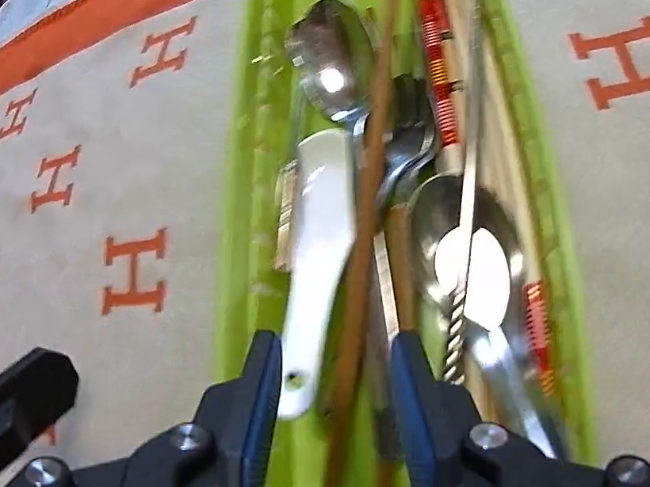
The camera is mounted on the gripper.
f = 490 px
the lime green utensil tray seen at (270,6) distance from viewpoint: 22.4 cm
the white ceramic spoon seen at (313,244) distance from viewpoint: 18.8 cm
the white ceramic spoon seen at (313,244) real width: 2.0 cm
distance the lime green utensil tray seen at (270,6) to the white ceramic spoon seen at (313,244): 12.4 cm
